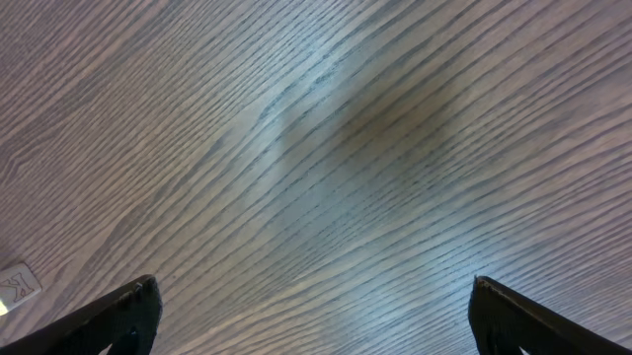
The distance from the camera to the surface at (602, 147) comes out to 19.9 cm.
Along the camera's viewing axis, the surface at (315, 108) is 21.4 cm out.
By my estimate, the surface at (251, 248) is 24.9 cm from the camera.
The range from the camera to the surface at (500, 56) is 19.2 cm.
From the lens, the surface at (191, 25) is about 20.8 cm away.
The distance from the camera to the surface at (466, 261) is 23.1 cm.
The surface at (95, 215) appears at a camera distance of 25.8 cm.
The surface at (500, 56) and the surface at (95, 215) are 31.5 cm apart.
